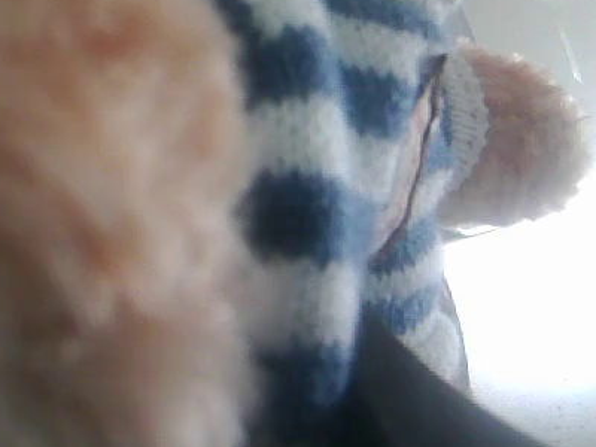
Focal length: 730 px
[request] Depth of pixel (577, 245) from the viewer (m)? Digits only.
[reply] 0.719
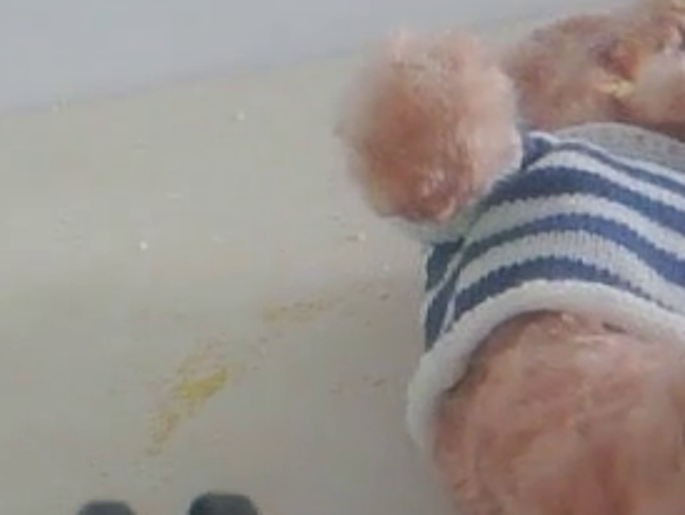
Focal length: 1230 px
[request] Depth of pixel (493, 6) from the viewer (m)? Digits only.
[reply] 0.708
